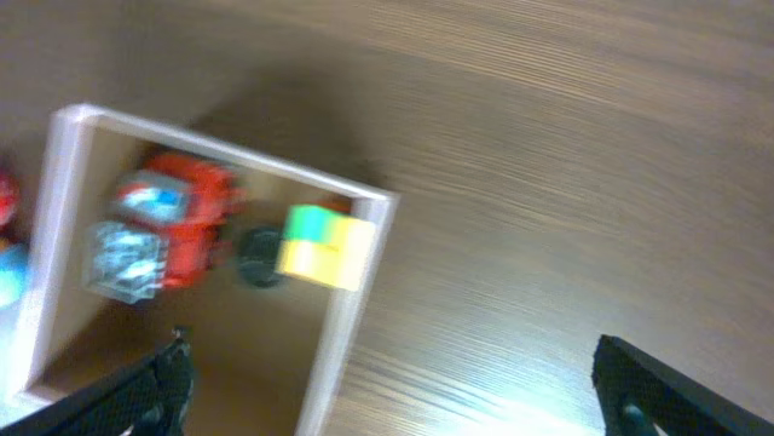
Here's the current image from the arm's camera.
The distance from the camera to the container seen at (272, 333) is 33.4 cm.
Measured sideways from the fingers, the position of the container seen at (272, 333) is 9.6 cm to the left.
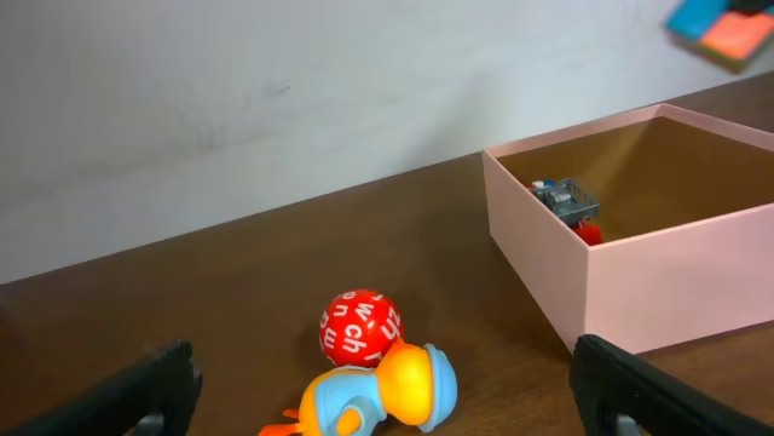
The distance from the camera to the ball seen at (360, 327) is 28.7 cm.
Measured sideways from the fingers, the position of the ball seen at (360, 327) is 2.0 cm to the left.
